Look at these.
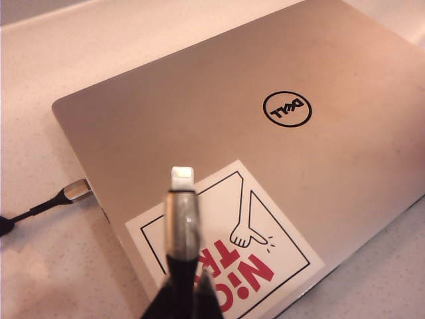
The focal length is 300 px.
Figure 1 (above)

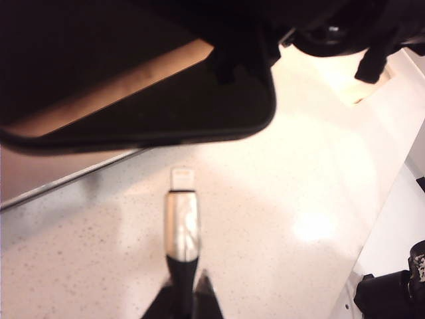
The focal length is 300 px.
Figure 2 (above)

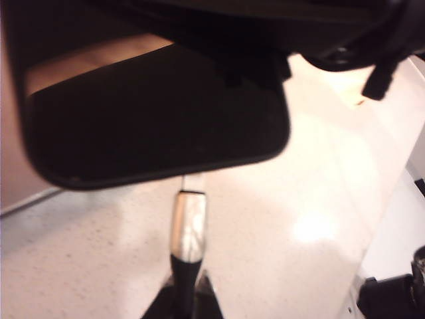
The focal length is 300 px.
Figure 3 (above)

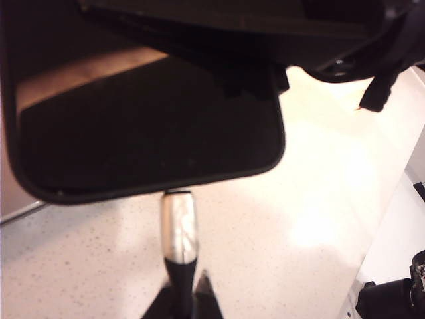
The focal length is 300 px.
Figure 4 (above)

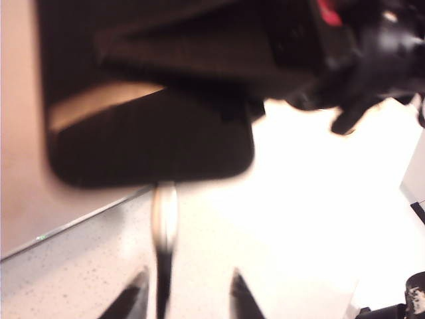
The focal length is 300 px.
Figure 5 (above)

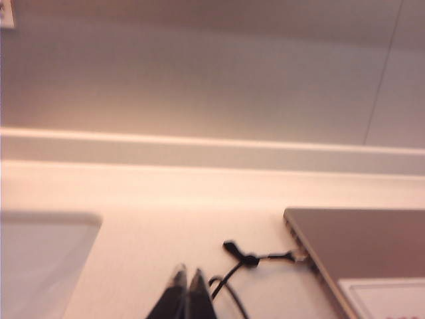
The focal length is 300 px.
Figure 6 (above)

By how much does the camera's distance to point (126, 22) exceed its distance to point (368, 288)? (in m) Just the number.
0.180
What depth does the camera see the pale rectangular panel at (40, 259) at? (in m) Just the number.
0.303
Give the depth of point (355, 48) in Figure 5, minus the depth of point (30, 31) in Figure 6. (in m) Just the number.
-0.326
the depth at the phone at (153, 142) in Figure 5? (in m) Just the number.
0.109
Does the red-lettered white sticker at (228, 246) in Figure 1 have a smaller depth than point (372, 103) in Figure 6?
Yes
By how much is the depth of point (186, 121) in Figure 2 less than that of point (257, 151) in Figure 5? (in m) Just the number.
0.286
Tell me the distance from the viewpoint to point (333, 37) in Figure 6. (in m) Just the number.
0.493
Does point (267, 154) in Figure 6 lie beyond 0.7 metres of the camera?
No
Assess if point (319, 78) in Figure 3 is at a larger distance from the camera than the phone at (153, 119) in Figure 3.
Yes
